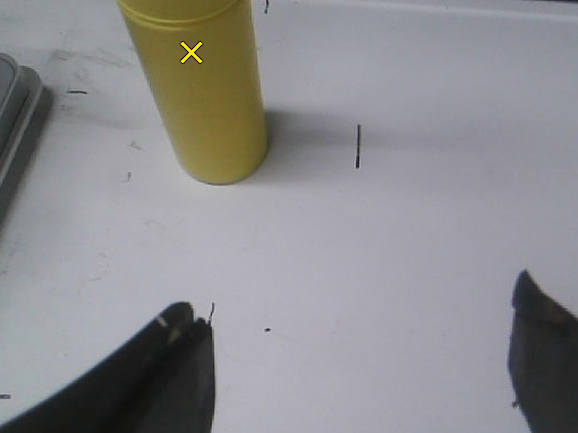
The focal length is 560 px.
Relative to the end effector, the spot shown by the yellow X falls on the left.
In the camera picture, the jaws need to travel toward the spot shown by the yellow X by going up.
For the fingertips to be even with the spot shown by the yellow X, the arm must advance 16.9 centimetres.
